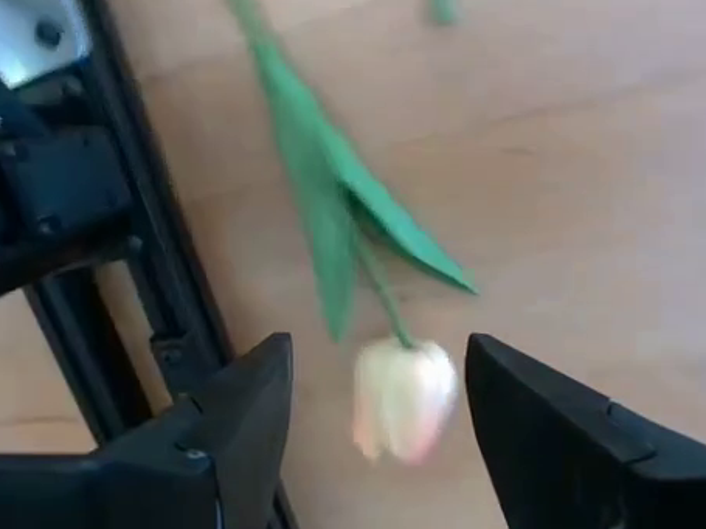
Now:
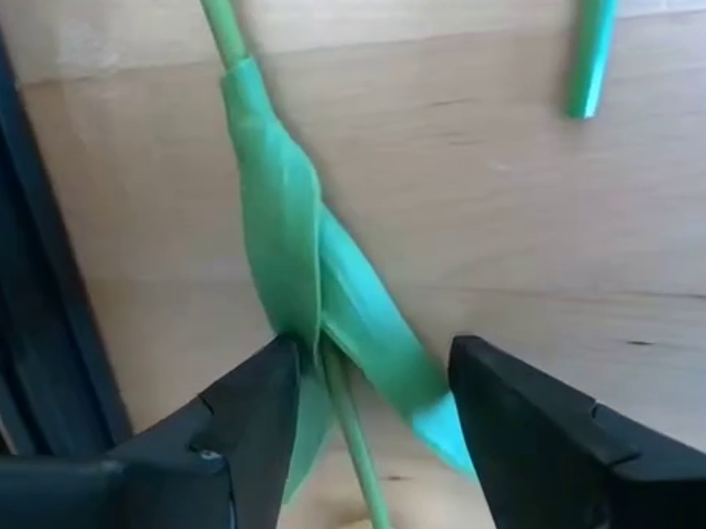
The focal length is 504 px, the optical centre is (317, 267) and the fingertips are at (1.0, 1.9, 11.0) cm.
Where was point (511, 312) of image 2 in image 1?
[437, 150]
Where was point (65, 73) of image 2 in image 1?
[159, 70]
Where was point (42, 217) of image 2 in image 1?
[154, 162]
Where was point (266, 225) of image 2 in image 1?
[289, 130]
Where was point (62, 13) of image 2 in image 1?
[156, 35]
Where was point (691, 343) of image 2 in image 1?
[546, 143]
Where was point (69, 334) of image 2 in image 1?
[180, 250]
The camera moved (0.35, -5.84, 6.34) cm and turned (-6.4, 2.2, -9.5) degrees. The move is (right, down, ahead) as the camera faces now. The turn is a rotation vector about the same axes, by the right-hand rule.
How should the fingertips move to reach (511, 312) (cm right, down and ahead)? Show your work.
In image 1: (437, 150)
Lens distortion: small
With the camera's turn undone = (437, 150) rotated by (6.4, -2.2, 9.5) degrees = (443, 111)
Disparity in y = 111 − 312 = -201 px
Pixels from centre = 111 − 267 = -156 px
Depth = (focal length × move down − pixels from centre × move ahead) ÷ disparity = (504 × (-5.84) − (-156) × 6.34) ÷ (-201) = (-2943.36 − (-989.04)) ÷ (-201) = -1954.32 ÷ (-201) = 9.7 cm
Right of the camera = (x − centre x) × depth ÷ focal length = (511 − 317) × 9.7 ÷ 504 = 3.7 cm
Down from the camera = (y − centre y) × depth ÷ focal length = (312 − 267) × 9.7 ÷ 504 = 0.9 cm
From the fingertips = (right, down, depth) − fingertips = (3.7, 0.9, 9.7) − (1.0, 1.9, 11.0) = (2.7, -1.0, -1.3) cm
Between the fingers? maybe
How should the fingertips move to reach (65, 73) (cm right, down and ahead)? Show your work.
In image 1: (159, 70)
Lens distortion: small
With the camera's turn undone = (159, 70) rotated by (6.4, -2.2, 9.5) degrees = (170, -28)
Disparity in x = 170 − 65 = 105 px
Pixels from centre = 170 − 317 = -147 px
Depth = (focal length × move right − pixels from centre × move ahead) ÷ disparity = (504 × 0.35 − (-147) × 6.34) ÷ 105 = (176.4 − (-931.98)) ÷ 105 = 1108.38 ÷ 105 = 10.6 cm
Right of the camera = (x − centre x) × depth ÷ focal length = (65 − 317) × 10.6 ÷ 504 = -5.3 cm
Down from the camera = (y − centre y) × depth ÷ focal length = (73 − 267) × 10.6 ÷ 504 = -4.1 cm
From the fingertips = (right, down, depth) − fingertips = (-5.3, -4.1, 10.6) − (1.0, 1.9, 11.0) = (-6.3, -6.0, -0.4) cm
Between the fingers? no
